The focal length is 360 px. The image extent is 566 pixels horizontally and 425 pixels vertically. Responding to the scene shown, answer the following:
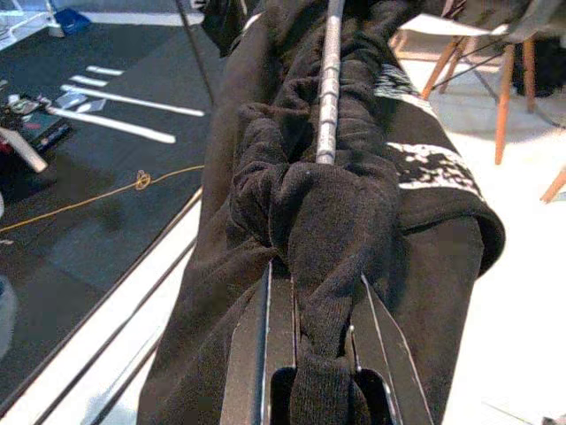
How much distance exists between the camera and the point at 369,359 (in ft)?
0.219

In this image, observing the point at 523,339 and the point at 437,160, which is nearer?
the point at 437,160

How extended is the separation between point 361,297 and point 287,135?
0.073 meters

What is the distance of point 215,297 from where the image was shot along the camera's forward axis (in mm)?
129

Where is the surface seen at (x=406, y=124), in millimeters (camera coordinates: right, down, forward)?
(70, -51, 209)

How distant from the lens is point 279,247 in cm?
9.1

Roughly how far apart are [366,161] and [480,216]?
78 mm

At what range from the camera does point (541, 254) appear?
98.4cm

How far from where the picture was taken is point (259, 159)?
115 mm

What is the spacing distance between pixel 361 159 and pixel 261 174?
0.053m

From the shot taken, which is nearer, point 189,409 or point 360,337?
point 360,337

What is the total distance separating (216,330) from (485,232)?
146 millimetres

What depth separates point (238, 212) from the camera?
0.117 metres

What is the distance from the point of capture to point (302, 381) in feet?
0.215

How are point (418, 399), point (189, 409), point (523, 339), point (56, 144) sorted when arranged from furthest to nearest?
point (56, 144), point (523, 339), point (189, 409), point (418, 399)

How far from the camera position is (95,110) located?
164.5 cm

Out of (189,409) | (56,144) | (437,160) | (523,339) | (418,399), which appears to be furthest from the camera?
(56,144)

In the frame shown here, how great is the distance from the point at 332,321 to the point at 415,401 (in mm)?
20

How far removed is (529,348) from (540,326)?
0.071 m

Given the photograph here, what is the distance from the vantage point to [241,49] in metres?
0.224

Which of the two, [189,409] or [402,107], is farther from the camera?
[402,107]

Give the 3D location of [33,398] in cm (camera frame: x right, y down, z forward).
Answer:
(-59.9, 44.3, 84.2)

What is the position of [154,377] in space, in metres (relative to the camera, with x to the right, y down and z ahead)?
(-0.052, 0.065, 0.140)
